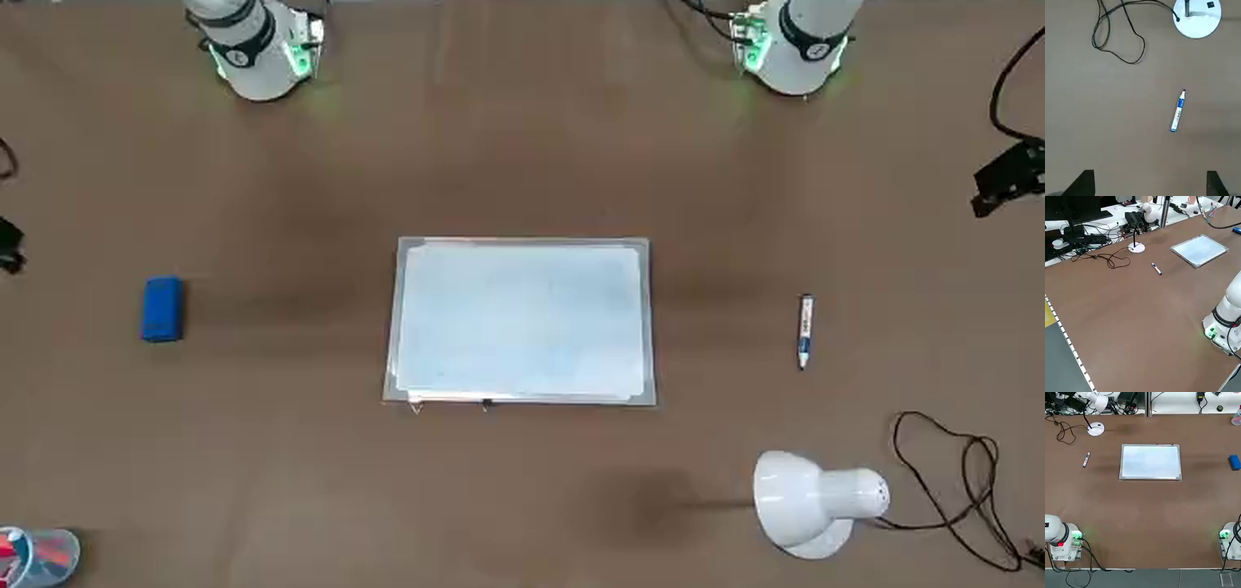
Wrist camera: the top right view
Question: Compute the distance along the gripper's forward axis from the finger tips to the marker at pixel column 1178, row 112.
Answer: Something like 434 millimetres.

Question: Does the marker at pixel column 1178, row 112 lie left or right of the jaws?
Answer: That's right.

